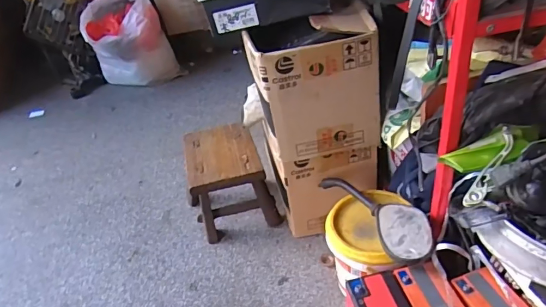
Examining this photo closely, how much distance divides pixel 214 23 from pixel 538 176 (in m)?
0.589

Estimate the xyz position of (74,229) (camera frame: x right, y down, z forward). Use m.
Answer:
(-0.517, 0.198, 1.141)

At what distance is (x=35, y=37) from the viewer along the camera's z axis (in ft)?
5.267

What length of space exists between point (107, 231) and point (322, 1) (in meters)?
0.777

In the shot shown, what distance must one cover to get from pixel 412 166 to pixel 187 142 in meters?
0.549

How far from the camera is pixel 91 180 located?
4.286ft

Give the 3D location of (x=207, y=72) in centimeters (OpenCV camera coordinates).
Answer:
(-26.7, -33.1, 178.0)

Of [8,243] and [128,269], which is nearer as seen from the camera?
[128,269]

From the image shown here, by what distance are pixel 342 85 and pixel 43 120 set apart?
1350 millimetres

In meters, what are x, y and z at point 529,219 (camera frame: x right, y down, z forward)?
(0.347, 0.089, 0.591)

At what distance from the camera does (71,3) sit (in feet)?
5.446

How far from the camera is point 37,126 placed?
163.6 centimetres

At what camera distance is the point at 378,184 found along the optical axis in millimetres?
989

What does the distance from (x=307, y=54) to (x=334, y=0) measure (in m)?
0.190

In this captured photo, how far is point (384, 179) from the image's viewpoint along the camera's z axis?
98.4 centimetres

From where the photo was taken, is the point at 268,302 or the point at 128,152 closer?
the point at 268,302

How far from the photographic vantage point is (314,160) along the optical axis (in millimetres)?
916

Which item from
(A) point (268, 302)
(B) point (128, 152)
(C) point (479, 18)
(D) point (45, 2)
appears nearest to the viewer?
(C) point (479, 18)

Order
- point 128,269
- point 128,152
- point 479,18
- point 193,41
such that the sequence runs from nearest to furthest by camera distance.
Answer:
point 479,18 < point 128,269 < point 128,152 < point 193,41

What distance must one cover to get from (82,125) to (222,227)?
81.5cm

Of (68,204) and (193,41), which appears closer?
(68,204)

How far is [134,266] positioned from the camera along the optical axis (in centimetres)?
102.0

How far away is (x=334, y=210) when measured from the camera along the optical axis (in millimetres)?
850
